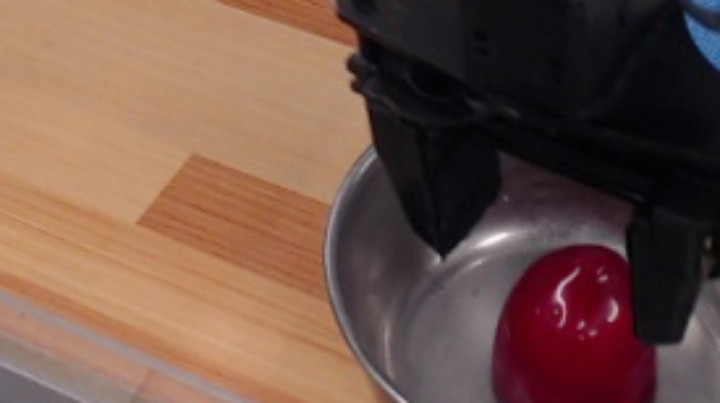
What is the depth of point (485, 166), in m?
0.373
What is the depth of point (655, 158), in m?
0.322
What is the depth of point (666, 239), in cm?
31.2
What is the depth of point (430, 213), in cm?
35.9
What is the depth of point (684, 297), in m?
0.324
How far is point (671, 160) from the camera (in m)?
0.321
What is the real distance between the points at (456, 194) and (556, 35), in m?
0.082
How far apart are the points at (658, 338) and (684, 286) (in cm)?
2.7
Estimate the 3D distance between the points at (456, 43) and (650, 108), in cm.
4.3
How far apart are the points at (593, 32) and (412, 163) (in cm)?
6.8
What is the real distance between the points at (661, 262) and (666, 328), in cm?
2.5
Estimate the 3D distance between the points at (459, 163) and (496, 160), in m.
0.020
